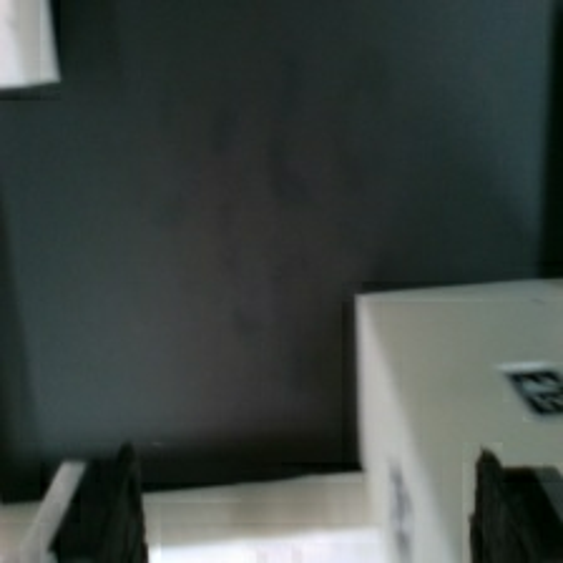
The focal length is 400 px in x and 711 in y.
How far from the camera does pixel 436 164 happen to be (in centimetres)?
21.6

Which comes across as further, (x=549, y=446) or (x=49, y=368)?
(x=49, y=368)

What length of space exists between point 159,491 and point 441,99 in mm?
211

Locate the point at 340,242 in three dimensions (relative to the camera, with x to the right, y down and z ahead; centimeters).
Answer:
(3.1, -1.1, 22.3)

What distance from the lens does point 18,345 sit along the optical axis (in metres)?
0.233

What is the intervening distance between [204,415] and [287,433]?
5.1 cm

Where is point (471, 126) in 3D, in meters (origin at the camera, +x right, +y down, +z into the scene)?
(0.099, -0.045, 0.214)

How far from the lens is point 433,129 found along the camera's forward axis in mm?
213

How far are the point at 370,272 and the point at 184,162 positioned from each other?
0.109 m

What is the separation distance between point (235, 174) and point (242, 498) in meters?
0.112

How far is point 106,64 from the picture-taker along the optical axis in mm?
207

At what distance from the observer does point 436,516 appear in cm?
13.6

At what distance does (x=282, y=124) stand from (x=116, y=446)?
150mm

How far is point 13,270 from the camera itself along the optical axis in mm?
225

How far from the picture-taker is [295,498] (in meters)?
0.239

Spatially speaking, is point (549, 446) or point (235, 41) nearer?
point (549, 446)

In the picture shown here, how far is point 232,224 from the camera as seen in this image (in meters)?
0.222

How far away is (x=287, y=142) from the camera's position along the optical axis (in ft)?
0.702

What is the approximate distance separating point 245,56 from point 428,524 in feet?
0.491

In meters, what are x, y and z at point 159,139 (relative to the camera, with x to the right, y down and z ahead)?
(-0.068, -0.042, 0.214)
